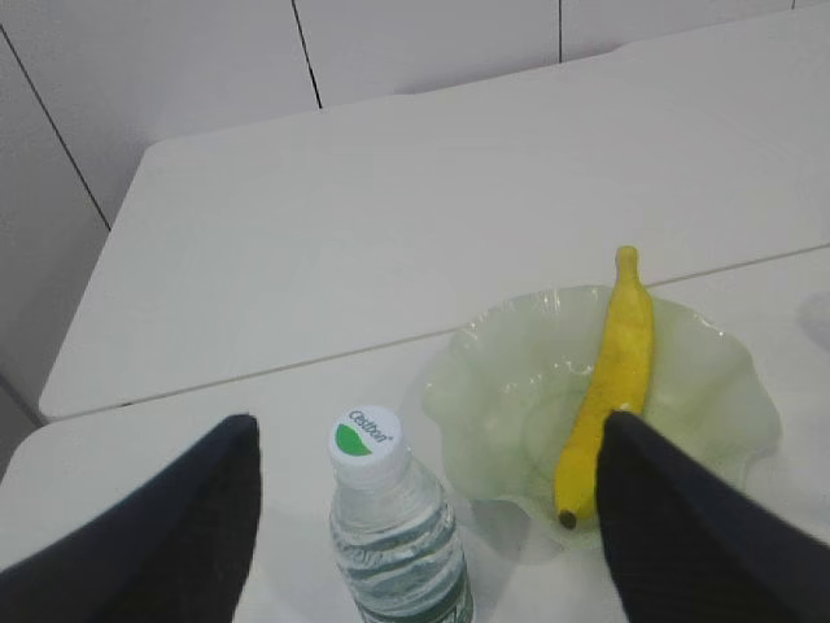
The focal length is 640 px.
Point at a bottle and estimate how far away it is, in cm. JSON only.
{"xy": [398, 554], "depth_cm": 27.5}
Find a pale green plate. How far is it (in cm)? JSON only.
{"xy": [506, 388], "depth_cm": 48.7}
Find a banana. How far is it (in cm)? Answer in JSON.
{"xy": [620, 377], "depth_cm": 44.4}
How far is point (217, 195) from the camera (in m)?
0.846
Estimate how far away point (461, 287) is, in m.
0.616
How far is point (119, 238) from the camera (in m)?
0.789
